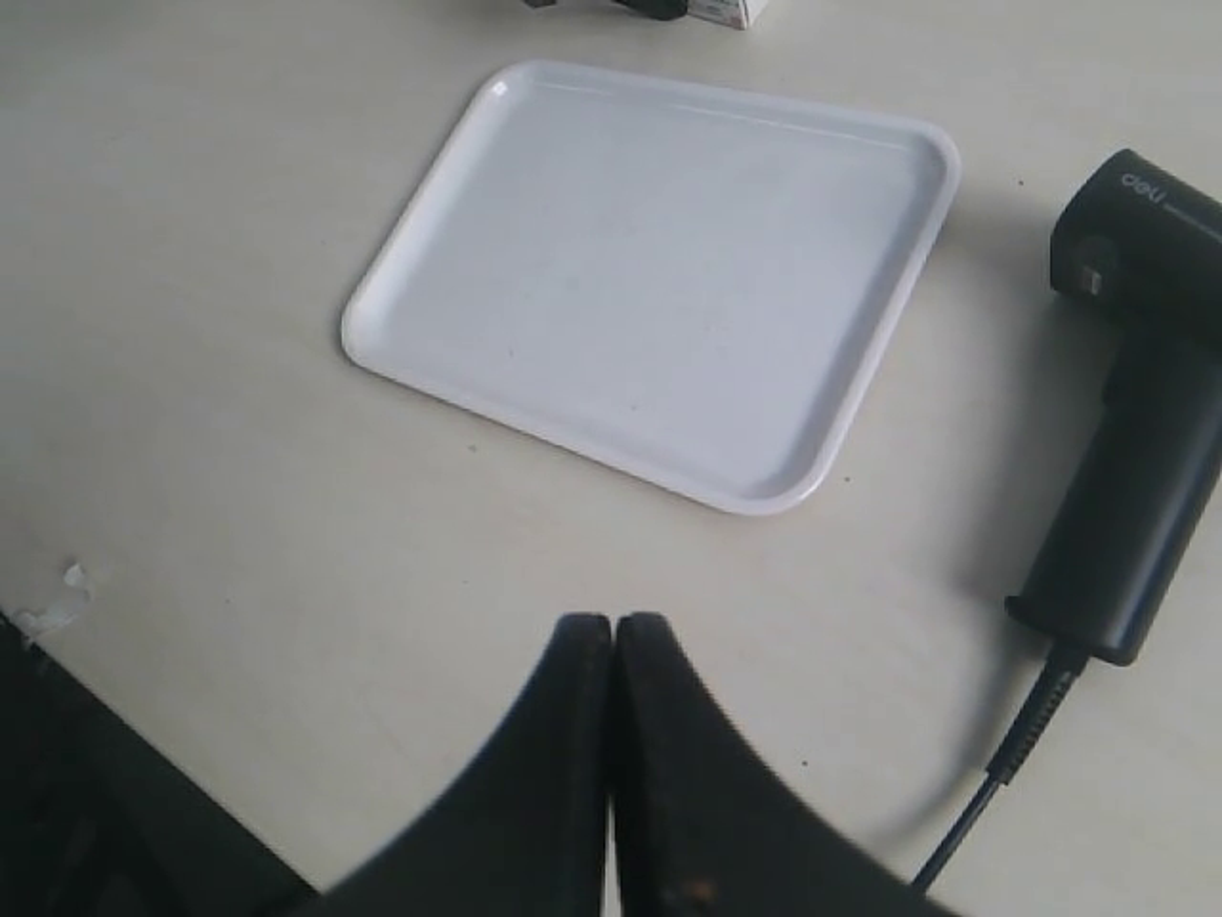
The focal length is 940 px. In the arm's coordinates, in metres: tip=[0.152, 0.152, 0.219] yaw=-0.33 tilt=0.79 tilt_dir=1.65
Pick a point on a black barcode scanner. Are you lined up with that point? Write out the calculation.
Black barcode scanner: at (1138, 237)
Going straight down, the gripper lands at: (851, 745)
Gap right in the picture ≈ 0.107 m
Gap up in the picture ≈ 0.152 m
Picture right, in the arm's axes = (cos(yaw), sin(yaw)) = (cos(-0.33), sin(-0.33)) = (0.946, -0.324)
Picture up, in the arm's axes = (-sin(yaw), cos(yaw)) = (0.324, 0.946)
Move = gap right · picture right + gap up · picture up = 0.107 · (0.946, -0.324) + 0.152 · (0.324, 0.946) = (0.150, 0.109) m
Goal = tip + move = (0.152, 0.152) + (0.150, 0.109) = (0.302, 0.261) m
Length of the move = √(0.150² + 0.109²) = 0.185 m
Lined up (within 0.02 m)? 0.185 ≥ 0.02, so no
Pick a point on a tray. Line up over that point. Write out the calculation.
Tray: at (655, 276)
Going straight down, the gripper lands at: (851, 745)
Gap right in the picture ≈ -0.075 m
Gap up in the picture ≈ 0.206 m
Picture right, in the arm's axes = (cos(yaw), sin(yaw)) = (cos(-0.33), sin(-0.33)) = (0.946, -0.324)
Picture up, in the arm's axes = (-sin(yaw), cos(yaw)) = (0.324, 0.946)
Move = gap right · picture right + gap up · picture up = -0.075 · (0.946, -0.324) + 0.206 · (0.324, 0.946) = (-0.004, 0.219) m
Goal = tip + move = (0.152, 0.152) + (-0.004, 0.219) = (0.148, 0.371) m
Length of the move = √((-0.004)² + 0.219²) = 0.219 m
Lined up before moving (within 0.02 m)? 0.219 ≥ 0.02, so no
